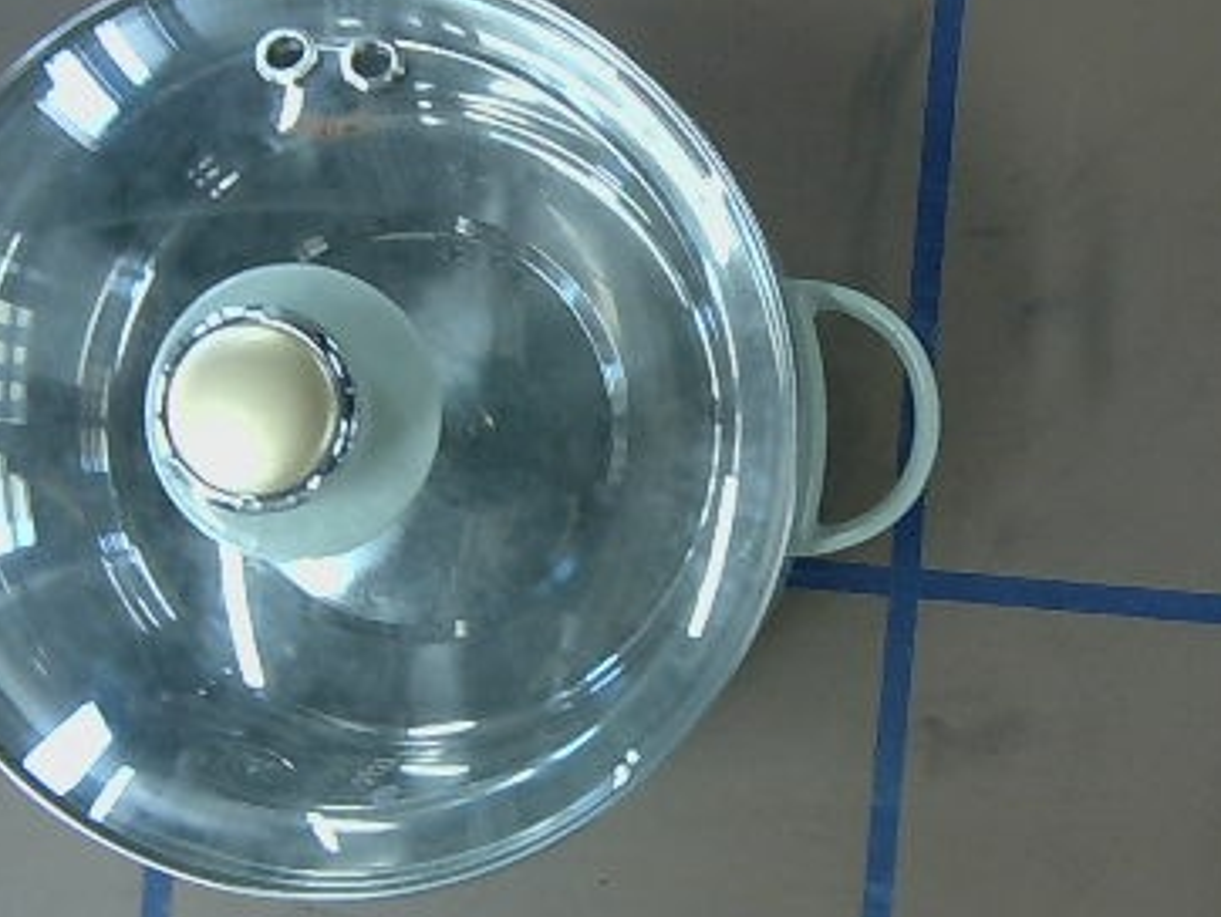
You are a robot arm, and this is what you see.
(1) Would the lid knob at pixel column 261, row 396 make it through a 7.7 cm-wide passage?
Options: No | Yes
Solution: Yes
